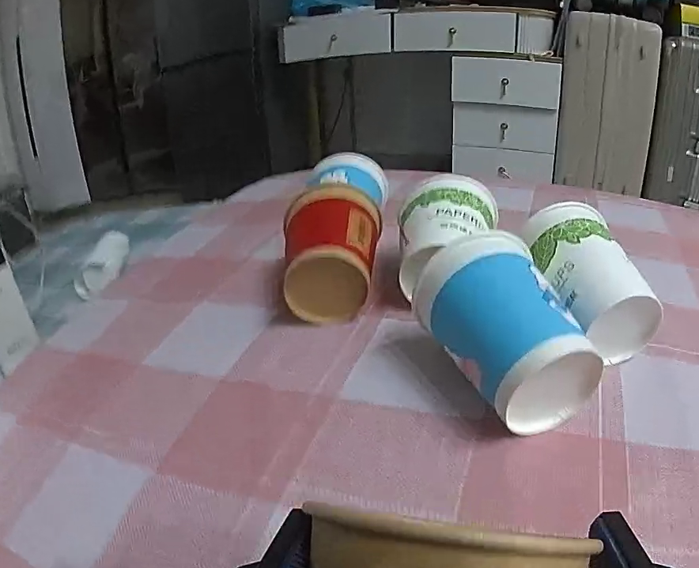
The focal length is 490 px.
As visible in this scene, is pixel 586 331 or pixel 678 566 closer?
pixel 678 566

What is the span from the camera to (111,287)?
1.437 feet

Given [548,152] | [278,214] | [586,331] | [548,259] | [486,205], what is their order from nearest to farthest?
[586,331] < [548,259] < [486,205] < [278,214] < [548,152]

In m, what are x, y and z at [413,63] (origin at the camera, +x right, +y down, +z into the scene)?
(0.225, -0.982, 1.973)

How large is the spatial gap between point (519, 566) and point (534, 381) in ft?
0.405

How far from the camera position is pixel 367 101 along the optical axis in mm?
2150

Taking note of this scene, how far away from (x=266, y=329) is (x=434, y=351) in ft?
0.377

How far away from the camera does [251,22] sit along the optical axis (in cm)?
167.9

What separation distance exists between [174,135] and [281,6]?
723 millimetres

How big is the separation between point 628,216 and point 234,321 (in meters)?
0.398

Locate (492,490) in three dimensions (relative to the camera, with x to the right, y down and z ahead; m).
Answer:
(0.059, 0.086, 0.183)

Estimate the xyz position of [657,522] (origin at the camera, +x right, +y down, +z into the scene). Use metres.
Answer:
(0.125, 0.094, 0.151)

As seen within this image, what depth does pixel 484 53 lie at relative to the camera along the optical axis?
1.487m

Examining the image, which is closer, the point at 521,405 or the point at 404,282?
the point at 521,405

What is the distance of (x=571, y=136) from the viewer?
1451mm

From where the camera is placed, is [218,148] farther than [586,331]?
Yes

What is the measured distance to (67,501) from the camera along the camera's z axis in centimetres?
21.0

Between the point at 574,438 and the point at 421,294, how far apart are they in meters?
0.103

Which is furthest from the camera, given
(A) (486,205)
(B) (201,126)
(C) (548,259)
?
(B) (201,126)

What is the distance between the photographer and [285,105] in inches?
77.14

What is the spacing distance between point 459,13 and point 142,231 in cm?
121.3

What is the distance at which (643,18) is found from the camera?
1227 millimetres

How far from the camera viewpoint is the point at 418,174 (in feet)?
1.970
